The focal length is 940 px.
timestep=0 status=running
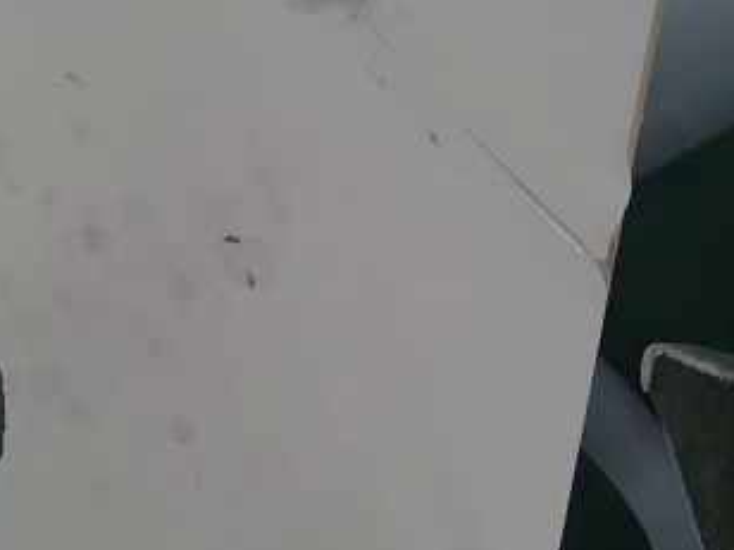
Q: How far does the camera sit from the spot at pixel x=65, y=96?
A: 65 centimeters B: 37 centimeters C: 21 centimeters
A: C: 21 centimeters
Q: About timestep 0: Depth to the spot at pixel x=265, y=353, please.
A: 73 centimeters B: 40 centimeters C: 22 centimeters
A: C: 22 centimeters
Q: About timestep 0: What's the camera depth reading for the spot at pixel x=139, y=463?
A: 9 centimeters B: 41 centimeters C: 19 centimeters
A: C: 19 centimeters
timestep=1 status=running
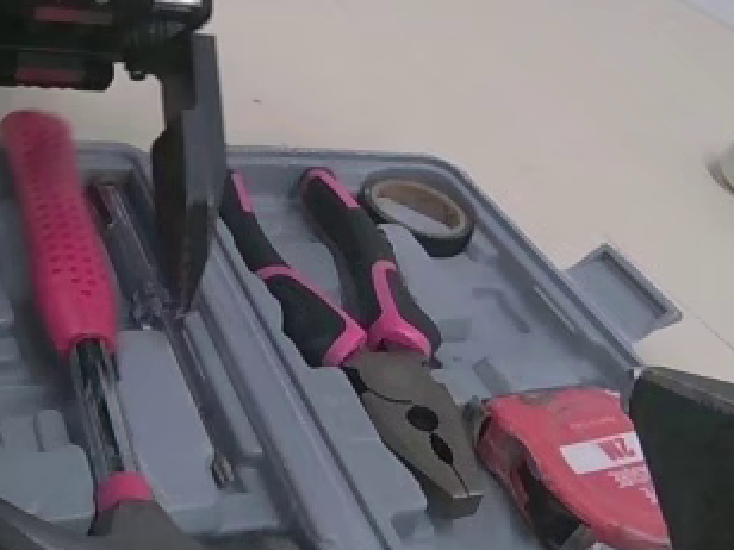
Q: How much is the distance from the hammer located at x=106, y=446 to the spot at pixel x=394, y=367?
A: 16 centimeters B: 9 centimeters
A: B: 9 centimeters
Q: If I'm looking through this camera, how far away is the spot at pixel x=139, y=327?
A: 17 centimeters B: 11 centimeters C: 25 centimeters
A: C: 25 centimeters
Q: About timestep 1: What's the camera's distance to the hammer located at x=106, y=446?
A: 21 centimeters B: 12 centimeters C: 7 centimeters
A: A: 21 centimeters
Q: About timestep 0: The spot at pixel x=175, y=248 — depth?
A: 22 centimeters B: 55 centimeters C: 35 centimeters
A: A: 22 centimeters
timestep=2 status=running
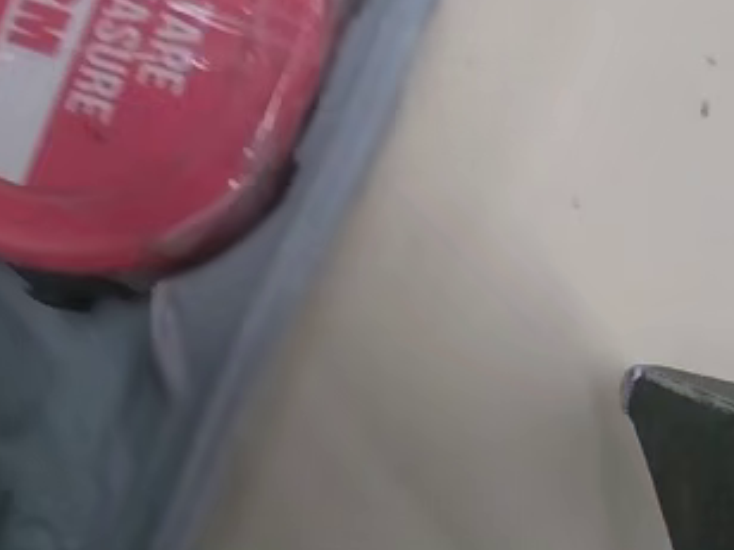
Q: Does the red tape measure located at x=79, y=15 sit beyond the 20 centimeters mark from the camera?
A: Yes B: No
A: B: No
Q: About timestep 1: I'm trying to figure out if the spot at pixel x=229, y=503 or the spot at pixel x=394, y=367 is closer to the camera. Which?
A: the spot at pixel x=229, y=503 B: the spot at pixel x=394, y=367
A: A: the spot at pixel x=229, y=503
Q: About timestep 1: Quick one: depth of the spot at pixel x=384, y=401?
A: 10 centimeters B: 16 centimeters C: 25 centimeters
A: C: 25 centimeters
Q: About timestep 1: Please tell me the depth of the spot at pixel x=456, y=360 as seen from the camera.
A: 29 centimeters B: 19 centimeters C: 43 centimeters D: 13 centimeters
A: A: 29 centimeters
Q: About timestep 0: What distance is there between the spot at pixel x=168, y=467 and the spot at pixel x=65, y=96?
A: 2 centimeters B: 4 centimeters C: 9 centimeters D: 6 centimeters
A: C: 9 centimeters
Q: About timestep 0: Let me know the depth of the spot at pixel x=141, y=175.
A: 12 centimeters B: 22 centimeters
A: B: 22 centimeters
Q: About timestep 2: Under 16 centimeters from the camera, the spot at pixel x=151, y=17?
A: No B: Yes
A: B: Yes
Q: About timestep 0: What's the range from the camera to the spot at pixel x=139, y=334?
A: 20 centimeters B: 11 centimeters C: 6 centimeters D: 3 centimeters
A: A: 20 centimeters
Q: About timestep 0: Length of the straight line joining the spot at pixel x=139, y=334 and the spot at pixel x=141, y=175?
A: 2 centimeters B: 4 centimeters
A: B: 4 centimeters
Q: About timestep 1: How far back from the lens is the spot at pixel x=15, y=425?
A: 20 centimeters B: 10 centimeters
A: A: 20 centimeters
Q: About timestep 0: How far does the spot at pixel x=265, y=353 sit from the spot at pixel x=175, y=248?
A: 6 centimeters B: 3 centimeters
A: B: 3 centimeters
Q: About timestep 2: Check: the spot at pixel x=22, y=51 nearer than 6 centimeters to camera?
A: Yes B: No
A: B: No
